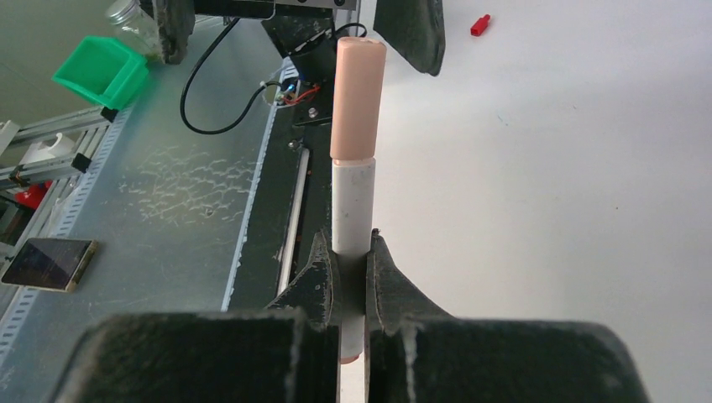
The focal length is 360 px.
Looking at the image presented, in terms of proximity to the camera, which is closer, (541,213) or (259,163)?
(541,213)

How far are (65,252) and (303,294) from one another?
0.619 m

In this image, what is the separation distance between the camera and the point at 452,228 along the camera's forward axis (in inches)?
14.58

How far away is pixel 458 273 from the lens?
1.133 feet

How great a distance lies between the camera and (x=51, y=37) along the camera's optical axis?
116.3cm

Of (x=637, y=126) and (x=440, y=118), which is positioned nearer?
(x=637, y=126)

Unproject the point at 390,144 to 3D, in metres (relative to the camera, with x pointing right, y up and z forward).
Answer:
(0.040, 0.071, 0.453)

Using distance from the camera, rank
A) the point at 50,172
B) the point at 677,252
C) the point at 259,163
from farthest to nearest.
the point at 50,172
the point at 259,163
the point at 677,252

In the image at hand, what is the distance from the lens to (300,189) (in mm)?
461

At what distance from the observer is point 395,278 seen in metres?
0.098

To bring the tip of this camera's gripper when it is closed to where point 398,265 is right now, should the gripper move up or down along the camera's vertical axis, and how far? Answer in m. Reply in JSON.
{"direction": "down", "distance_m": 0.048}

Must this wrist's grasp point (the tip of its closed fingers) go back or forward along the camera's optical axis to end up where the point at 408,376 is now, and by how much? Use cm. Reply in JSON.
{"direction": "back", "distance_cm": 11.7}

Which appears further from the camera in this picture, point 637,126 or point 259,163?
point 259,163

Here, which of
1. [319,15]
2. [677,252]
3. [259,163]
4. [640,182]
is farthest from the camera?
[259,163]

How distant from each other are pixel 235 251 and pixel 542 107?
39.8 cm

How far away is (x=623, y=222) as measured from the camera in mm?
320

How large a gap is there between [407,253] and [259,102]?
36.5 cm

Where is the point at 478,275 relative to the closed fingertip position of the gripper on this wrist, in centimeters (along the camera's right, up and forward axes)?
(11.3, -5.3, 18.9)

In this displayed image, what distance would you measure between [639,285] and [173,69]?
0.826 m

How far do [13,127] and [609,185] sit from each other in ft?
3.548

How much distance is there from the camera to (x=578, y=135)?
0.377 m

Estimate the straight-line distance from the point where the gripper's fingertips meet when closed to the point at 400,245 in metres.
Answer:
0.237

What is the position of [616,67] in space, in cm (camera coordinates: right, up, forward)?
(29.0, 15.1, 40.4)

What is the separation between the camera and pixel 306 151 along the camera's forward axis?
0.491 meters

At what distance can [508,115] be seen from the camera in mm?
418

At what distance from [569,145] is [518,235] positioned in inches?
4.58

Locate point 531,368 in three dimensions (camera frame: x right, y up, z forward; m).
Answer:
(0.015, -0.015, 0.032)
